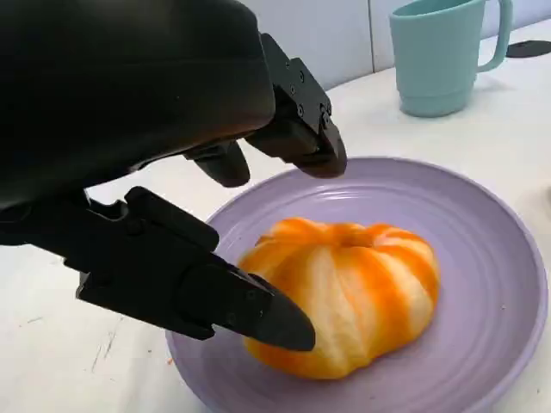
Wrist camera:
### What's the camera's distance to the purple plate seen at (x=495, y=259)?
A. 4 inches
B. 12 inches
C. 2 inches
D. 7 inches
D

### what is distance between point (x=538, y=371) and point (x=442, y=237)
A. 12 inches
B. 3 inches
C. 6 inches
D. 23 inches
B

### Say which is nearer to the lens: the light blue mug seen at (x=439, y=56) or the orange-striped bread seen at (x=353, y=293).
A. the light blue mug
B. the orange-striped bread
B

